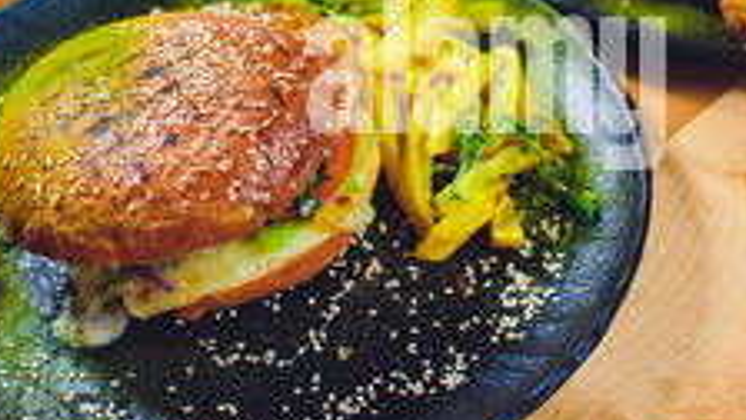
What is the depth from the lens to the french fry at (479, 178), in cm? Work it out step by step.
Opposite edges: (436, 199), (536, 150)
Real span parallel to the image plane ~ 4.1 cm
Span in the image = sqrt((536 - 436)**2 + (199 - 150)**2) = 111 px
Focal length ~ 1640 px
Distance = focal length * real span / span in the image = 1640 * 4.1 / 111 = 60.6 cm
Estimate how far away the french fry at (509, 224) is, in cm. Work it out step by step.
Opposite edges: (504, 194), (518, 249)
Real span parallel to the image plane ~ 2.0 cm
Span in the image = sqrt((518 - 504)**2 + (249 - 194)**2) = 57 px
Distance = focal length * real span / span in the image = 1640 * 2.0 / 57 = 57.5 cm
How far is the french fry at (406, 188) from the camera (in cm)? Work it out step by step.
Opposite edges: (410, 133), (418, 234)
Real span parallel to the image plane ~ 3.7 cm
Span in the image = sqrt((418 - 410)**2 + (234 - 133)**2) = 101 px
Distance = focal length * real span / span in the image = 1640 * 3.7 / 101 = 60.1 cm
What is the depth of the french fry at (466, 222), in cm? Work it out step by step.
Opposite edges: (415, 256), (507, 184)
Real span parallel to the image plane ~ 4.2 cm
Span in the image = sqrt((507 - 415)**2 + (256 - 184)**2) = 117 px
Distance = focal length * real span / span in the image = 1640 * 4.2 / 117 = 58.9 cm
